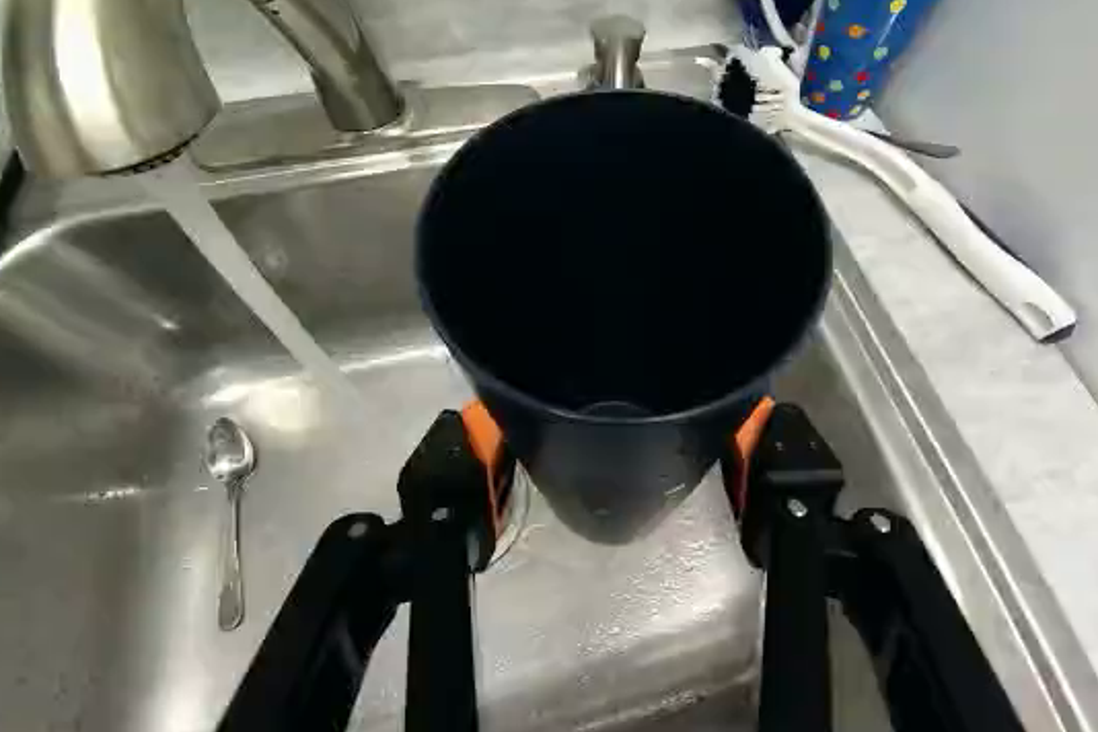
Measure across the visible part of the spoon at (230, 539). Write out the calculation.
Real size ~ 17.2 cm
Opposite edges: (230, 418), (230, 630)
Apparent size = 630 - 418 = 212 px
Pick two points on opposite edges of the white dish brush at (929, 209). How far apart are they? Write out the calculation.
Real size ~ 27.4 cm
Opposite edges: (728, 61), (1074, 316)
Apparent size = sqrt((1074 - 728)**2 + (316 - 61)**2) = 430 px
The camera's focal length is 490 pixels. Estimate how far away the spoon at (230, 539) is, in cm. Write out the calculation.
Depth = focal length * real size / apparent size = 490 * 17.2 / 212 = 39.8 cm
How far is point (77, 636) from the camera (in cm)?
35.3
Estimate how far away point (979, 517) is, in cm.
24.6
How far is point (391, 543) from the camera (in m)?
0.119
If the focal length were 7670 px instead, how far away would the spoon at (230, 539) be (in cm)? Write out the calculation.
Depth = focal length * real size / apparent size = 7670 * 17.2 / 212 = 622.3 cm
